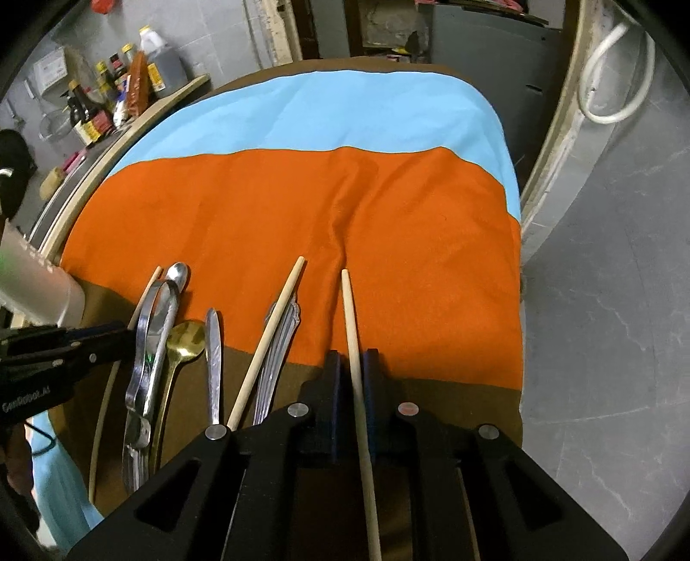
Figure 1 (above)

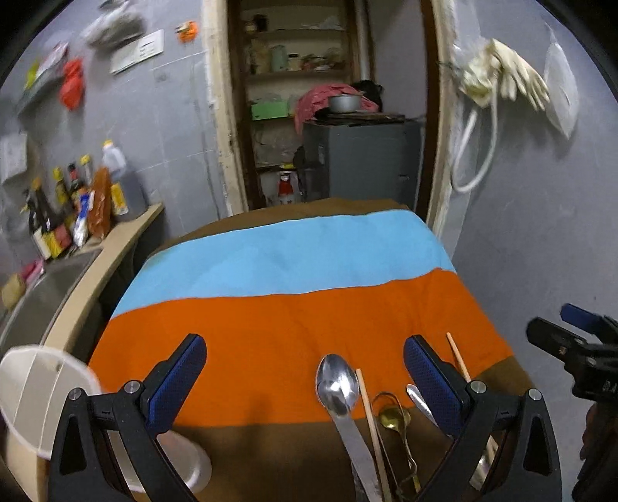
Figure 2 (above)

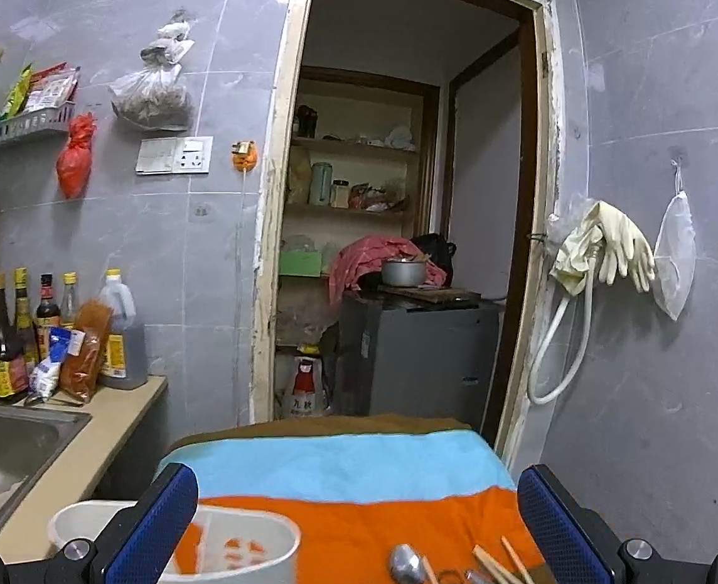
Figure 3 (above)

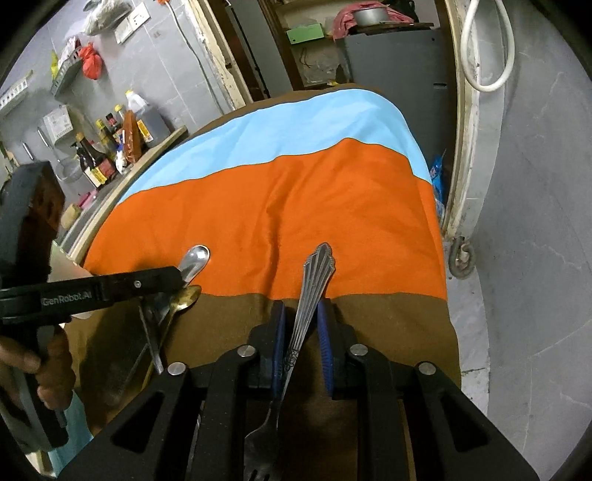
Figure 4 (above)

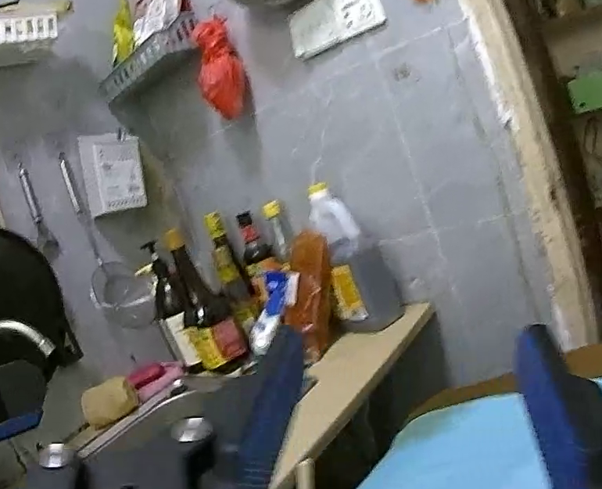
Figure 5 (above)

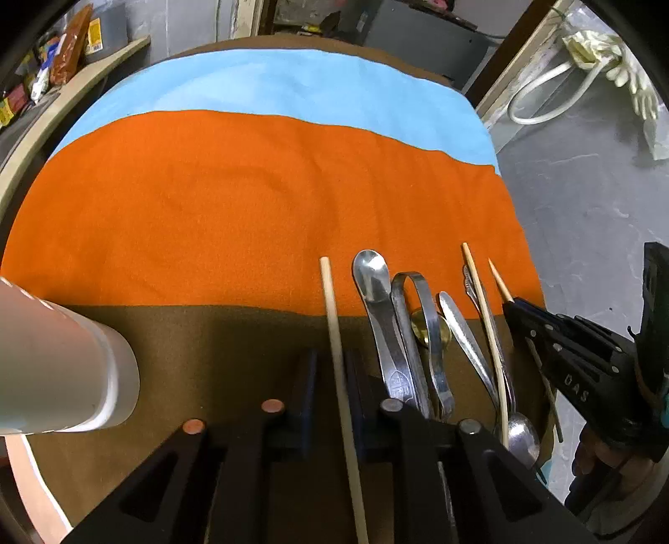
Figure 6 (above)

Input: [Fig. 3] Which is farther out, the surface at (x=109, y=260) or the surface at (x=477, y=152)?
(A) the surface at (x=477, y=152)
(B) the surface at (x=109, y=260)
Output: (A)
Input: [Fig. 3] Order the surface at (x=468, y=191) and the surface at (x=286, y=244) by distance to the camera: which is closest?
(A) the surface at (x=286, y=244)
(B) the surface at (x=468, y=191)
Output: (B)
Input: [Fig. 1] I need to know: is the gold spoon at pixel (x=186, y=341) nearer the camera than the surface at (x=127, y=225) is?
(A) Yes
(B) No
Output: (A)
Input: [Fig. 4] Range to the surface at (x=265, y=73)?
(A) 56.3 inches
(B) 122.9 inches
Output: (A)
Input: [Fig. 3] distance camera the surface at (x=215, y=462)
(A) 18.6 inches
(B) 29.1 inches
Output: (A)
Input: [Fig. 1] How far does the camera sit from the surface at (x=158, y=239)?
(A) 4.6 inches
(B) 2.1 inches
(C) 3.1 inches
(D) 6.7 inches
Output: (D)
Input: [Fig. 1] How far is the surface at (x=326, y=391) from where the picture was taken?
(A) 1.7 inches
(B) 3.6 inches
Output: (B)
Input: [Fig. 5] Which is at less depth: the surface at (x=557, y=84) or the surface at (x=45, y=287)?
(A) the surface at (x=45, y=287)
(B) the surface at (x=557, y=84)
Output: (A)
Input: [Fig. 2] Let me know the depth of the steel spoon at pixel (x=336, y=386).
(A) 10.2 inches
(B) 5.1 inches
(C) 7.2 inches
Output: (C)
